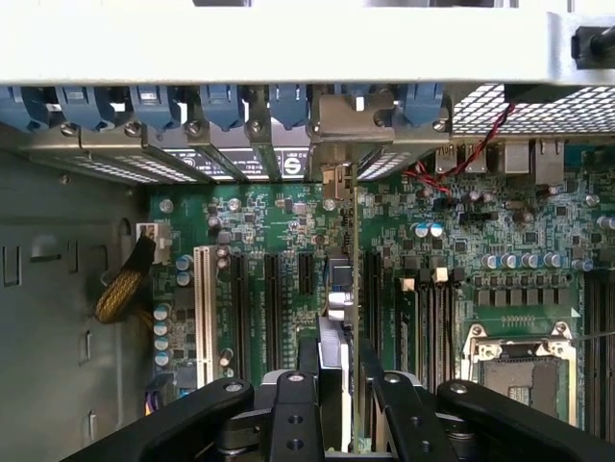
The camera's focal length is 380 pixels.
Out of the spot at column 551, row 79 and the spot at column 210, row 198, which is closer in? Should be the spot at column 551, row 79.
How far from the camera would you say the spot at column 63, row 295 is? Approximately 0.159 m.
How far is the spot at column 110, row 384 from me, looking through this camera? The camera is 0.195 m from the spot at column 110, row 384.
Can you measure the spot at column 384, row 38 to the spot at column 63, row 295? Just about 0.158 m.
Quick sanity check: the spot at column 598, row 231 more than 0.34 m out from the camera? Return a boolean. False
